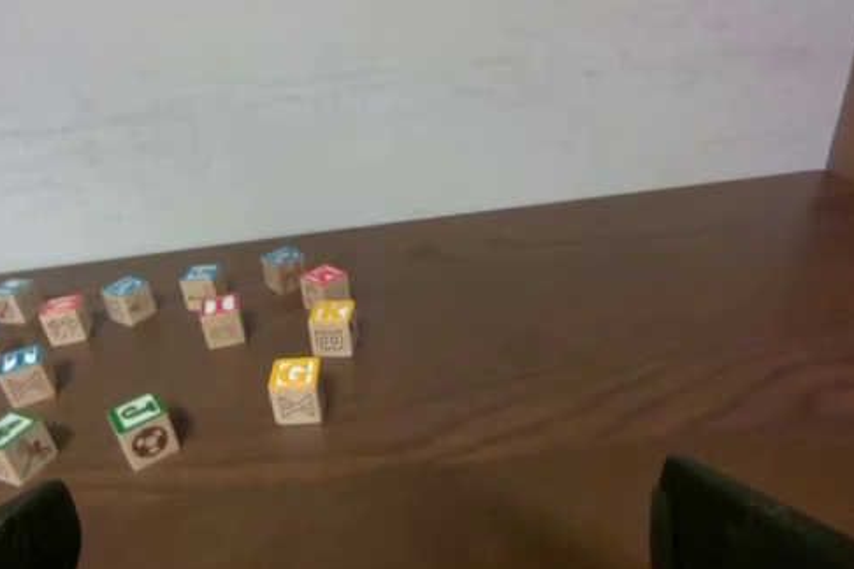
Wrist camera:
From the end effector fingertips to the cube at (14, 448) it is 0.31 meters.
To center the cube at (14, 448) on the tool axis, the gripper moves 0.20 meters to the left and 0.14 meters down.
